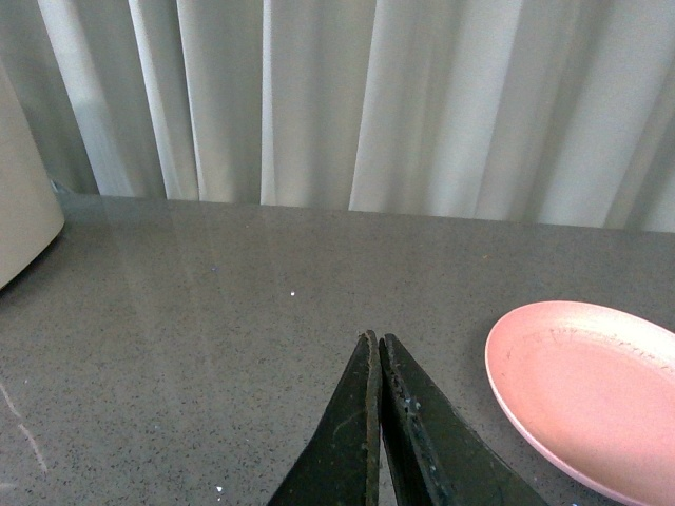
### what is distance between the surface at (x=212, y=468) and the surface at (x=146, y=334)
Give it in cm.
Roughly 19 cm.

### what is distance between the surface at (x=115, y=265) and the surface at (x=471, y=347)
Give it in cm.
Roughly 48 cm.

### what is distance between the surface at (x=204, y=441) and the surface at (x=94, y=369)
Give it in cm.
Roughly 15 cm.

### Please tell me the depth of the surface at (x=471, y=347) as seen from the camera. Give it in cm.
44 cm, roughly.

